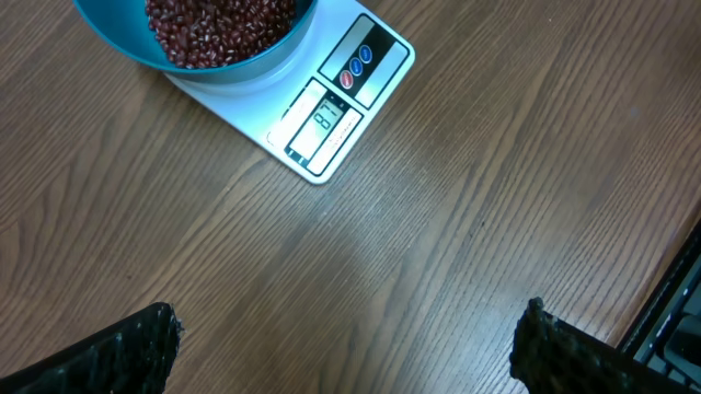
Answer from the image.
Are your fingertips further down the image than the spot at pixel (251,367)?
No.

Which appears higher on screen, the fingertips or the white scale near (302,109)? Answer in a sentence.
The white scale near (302,109) is higher in the picture.

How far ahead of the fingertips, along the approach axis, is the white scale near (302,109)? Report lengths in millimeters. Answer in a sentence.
To be level with the white scale near (302,109), the gripper must still advance 232 mm.

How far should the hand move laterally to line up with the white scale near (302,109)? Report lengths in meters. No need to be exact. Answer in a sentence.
The left/right gap between the gripper fingers and the white scale near (302,109) measures 0.04 m to the left.

